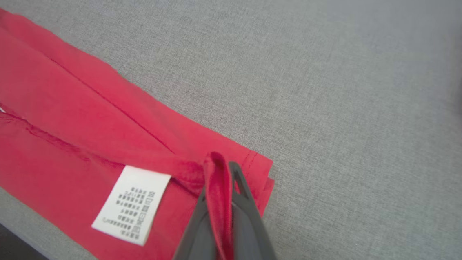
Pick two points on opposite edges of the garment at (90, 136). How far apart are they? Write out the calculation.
Physical size ≈ 12.1 cm
Edges: (44, 217), (124, 79)
Size in the image = √((124 - 44)² + (217 - 79)²) = 160 px
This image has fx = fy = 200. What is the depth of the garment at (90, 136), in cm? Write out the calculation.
Depth = focal length · physical size / size in the image = 200 · 12.1 / 160 = 15.1 cm
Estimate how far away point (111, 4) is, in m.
0.190
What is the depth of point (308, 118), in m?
0.153
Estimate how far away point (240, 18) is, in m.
0.180
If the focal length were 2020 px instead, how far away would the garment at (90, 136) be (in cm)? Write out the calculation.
Depth = focal length · physical size / size in the image = 2020 · 12.1 / 160 = 152.8 cm
